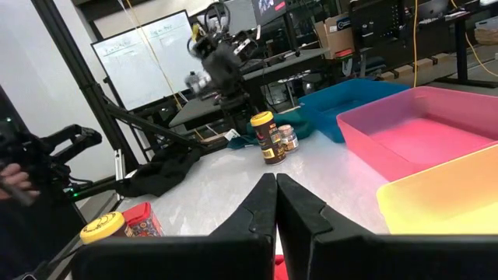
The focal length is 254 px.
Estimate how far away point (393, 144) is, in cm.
46.3
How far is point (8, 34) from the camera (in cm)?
240.3
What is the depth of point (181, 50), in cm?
296.7
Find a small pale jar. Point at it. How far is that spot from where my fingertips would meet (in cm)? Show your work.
Where the fingertips would meet: at (278, 184), depth ≈ 10.9 cm
Small pale jar: at (288, 138), depth ≈ 57.9 cm
Ahead = object depth - fingertip depth = 57.9 - 10.9 = 47.0 cm
Right of the fingertips ≈ 6.8 cm
Down from the fingertips ≈ -2.5 cm
Straight-line distance = sqrt(ahead^2 + right^2 + down^2) = sqrt(47.0^2 + 6.8^2 + (-2.5)^2) = 47.6 cm
